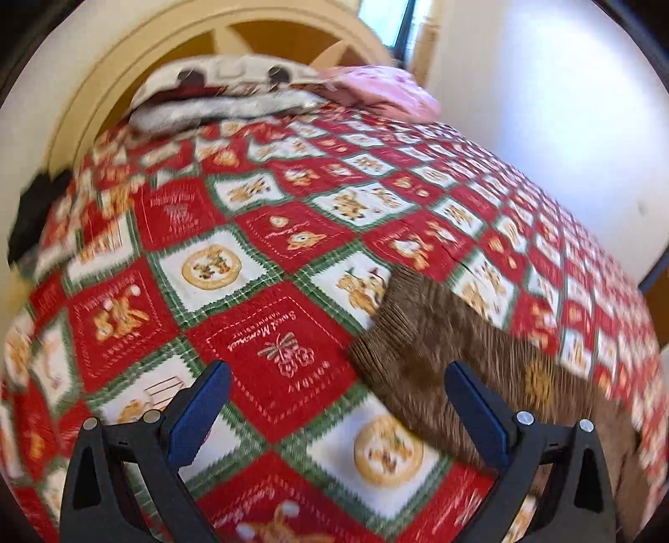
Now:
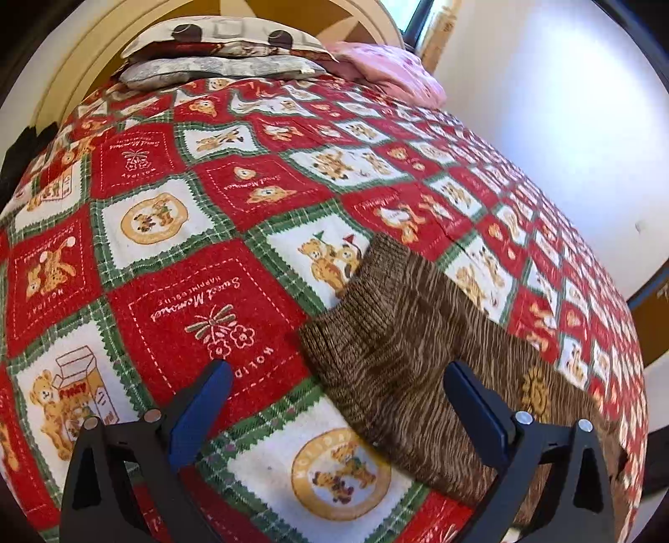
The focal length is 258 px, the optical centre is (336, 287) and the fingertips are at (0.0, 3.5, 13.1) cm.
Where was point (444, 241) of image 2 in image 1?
[450, 263]
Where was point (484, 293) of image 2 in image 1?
[487, 303]
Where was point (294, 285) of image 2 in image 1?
[338, 313]
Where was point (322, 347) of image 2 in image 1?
[368, 358]
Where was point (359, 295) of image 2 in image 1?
[389, 317]
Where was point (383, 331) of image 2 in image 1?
[409, 342]
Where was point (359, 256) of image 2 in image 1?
[384, 285]
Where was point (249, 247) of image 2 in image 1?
[298, 286]
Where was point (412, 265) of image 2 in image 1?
[426, 288]
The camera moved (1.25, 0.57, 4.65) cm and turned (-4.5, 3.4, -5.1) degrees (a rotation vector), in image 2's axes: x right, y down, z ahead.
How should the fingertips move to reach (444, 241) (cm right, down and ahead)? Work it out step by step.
Same point in image 1: (450, 263)
Lens distortion: too large to triangulate
Depth ≈ 23.6 cm
Right of the camera ≈ 10.6 cm
Down from the camera ≈ -4.6 cm
From the fingertips = (right, down, depth) - fingertips = (10.6, -4.6, 23.6) - (0.0, 3.5, 13.1) = (10.6, -8.1, 10.5) cm
Would closing now pinch that exact spot? no
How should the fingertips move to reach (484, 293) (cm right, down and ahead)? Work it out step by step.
Same point in image 1: (487, 303)
Lens distortion: too large to triangulate
Depth ≈ 21.9 cm
Right of the camera ≈ 14.2 cm
Down from the camera ≈ 0.5 cm
From the fingertips = (right, down, depth) - fingertips = (14.2, 0.5, 21.9) - (0.0, 3.5, 13.1) = (14.2, -3.0, 8.8) cm
Would closing now pinch that exact spot? no
